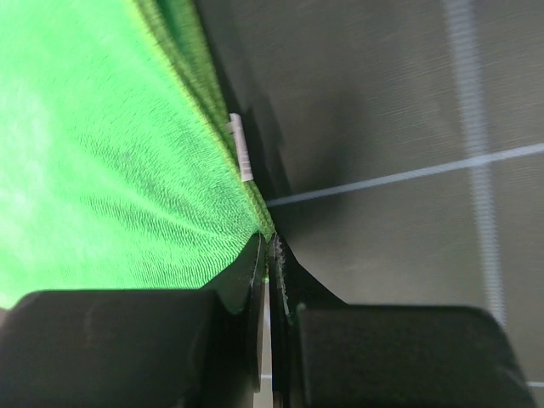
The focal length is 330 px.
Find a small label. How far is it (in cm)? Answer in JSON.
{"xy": [235, 125], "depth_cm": 12.9}
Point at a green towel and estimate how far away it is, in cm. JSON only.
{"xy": [123, 195], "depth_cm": 16.1}
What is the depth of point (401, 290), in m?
0.145
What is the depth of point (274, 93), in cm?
12.5
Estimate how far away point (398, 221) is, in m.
0.132
